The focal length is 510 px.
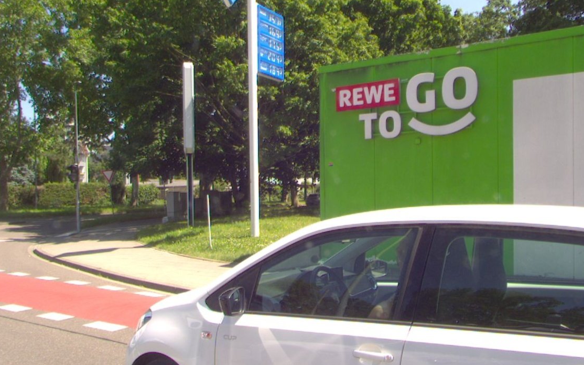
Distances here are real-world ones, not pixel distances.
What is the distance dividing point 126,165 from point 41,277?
1225 centimetres

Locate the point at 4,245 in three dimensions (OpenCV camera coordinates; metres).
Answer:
(-9.82, 2.07, 17.59)

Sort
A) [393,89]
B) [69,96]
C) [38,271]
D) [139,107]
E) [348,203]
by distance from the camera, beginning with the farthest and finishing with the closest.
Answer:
[69,96], [139,107], [38,271], [348,203], [393,89]

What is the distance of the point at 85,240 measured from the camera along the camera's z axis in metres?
17.9

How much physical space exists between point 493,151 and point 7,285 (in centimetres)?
875

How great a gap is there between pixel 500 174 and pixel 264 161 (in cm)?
1019

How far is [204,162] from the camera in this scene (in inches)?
1084

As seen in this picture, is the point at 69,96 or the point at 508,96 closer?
the point at 508,96

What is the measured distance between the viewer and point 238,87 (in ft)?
55.3

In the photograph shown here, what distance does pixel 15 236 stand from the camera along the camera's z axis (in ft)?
69.5

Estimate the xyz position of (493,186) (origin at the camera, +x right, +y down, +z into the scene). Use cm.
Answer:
(335, 7, 855)

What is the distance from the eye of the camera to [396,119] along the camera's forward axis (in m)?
9.37

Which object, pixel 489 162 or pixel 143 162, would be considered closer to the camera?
pixel 489 162

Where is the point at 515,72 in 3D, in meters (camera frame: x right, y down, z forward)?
(3.63, -1.70, 8.38)

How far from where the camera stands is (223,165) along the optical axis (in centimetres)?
2710

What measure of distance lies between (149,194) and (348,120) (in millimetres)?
62420

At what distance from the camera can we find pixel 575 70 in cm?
795

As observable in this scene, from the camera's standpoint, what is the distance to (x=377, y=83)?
9554 millimetres

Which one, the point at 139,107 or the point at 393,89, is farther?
the point at 139,107

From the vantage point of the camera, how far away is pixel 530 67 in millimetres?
8272

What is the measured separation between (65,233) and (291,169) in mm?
13120

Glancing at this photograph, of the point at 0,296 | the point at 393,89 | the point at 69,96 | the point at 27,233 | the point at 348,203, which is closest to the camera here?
the point at 0,296

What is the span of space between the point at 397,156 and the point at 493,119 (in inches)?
69.4
